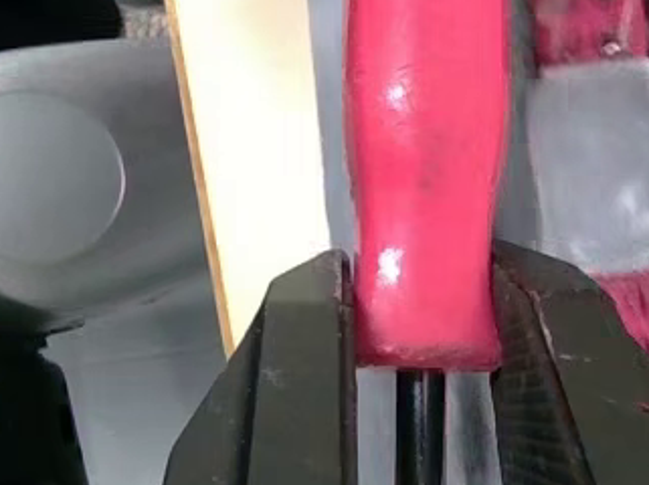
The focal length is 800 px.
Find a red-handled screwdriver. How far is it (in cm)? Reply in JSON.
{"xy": [423, 67], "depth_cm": 8.6}
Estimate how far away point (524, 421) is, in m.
0.075
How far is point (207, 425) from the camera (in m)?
0.066
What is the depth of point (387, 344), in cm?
8.3
